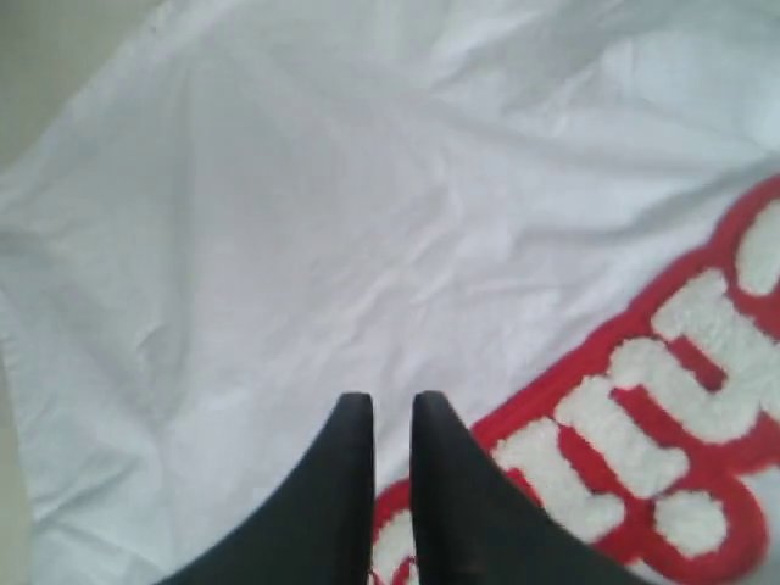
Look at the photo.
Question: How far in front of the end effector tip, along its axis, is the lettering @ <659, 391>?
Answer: 0.073 meters or so.

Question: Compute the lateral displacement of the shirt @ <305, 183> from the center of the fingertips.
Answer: Looks like 0.042 meters left.

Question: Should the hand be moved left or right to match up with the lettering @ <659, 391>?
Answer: That's right.

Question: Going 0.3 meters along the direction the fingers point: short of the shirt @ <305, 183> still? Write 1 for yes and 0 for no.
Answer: 0

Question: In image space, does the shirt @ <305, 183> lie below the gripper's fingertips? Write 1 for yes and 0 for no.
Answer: 0.

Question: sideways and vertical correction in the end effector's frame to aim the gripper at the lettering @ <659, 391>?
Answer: Shift 0.090 meters right and 0.036 meters down.

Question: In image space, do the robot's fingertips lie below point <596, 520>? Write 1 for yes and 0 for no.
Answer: 0.

